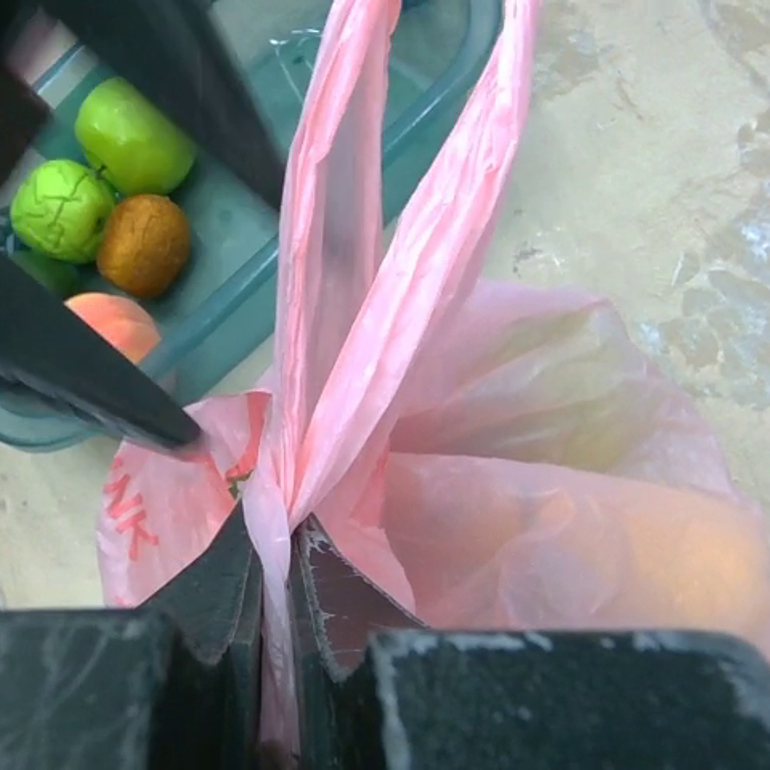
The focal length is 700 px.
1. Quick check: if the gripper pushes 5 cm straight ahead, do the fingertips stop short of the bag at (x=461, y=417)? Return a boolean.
true
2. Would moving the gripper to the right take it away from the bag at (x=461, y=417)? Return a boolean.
false
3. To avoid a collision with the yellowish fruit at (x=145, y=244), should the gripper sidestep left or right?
right
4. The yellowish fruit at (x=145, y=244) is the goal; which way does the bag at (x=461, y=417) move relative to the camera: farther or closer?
farther
